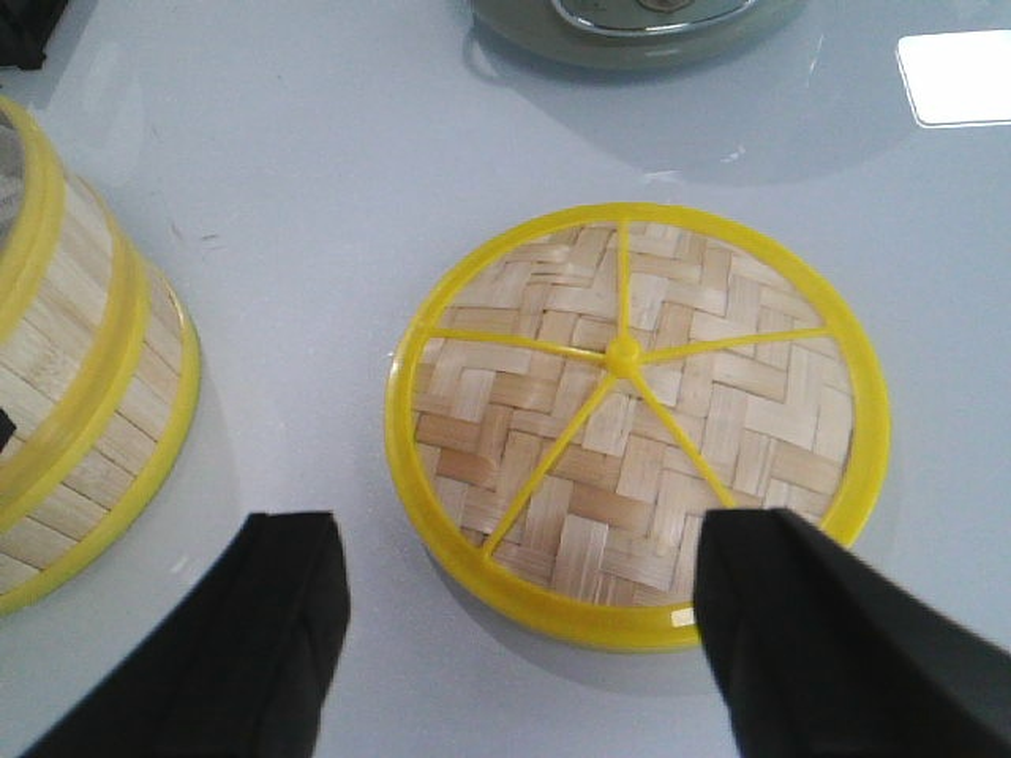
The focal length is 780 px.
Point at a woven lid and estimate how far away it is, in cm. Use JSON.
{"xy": [626, 370], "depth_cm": 33.2}
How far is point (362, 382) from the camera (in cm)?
39.4
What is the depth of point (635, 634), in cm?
30.0
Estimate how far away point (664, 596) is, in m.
0.302
